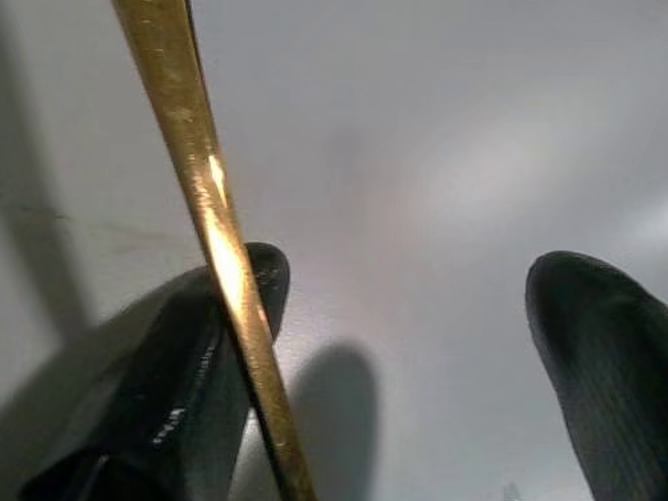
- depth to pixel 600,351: 2.9 in
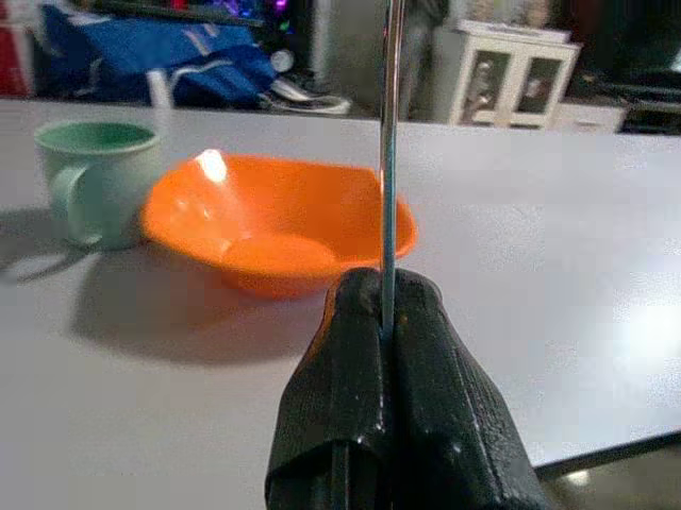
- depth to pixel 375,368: 2.5 in
